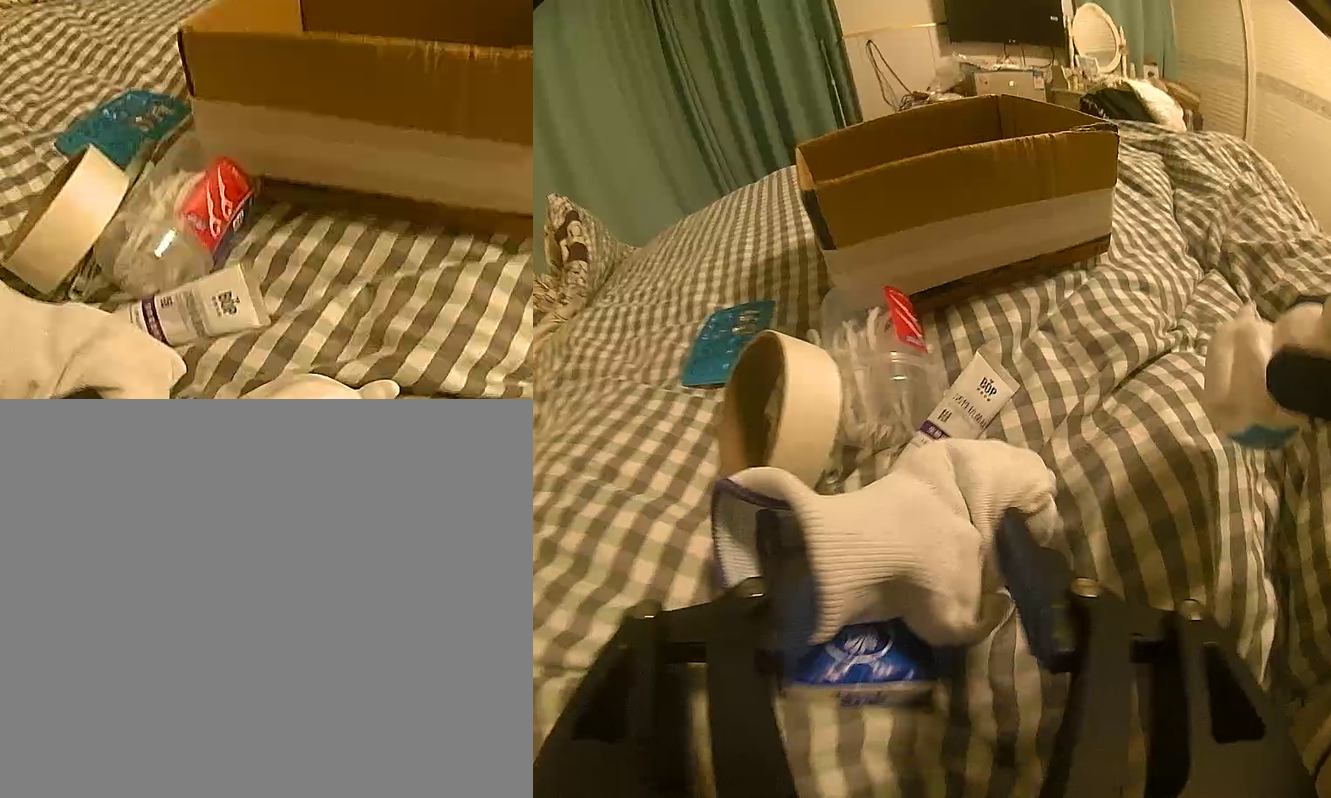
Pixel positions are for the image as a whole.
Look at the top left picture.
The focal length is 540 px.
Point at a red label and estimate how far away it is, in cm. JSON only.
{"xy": [211, 212], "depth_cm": 27.9}
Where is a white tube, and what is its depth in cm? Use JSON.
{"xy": [211, 312], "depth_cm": 25.7}
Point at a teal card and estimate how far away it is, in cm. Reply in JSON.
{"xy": [124, 125], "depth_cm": 39.2}
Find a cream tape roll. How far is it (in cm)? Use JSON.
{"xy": [72, 220], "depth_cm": 25.2}
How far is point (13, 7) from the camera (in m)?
0.521
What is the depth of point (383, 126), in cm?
25.4
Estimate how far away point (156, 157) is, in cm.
37.5
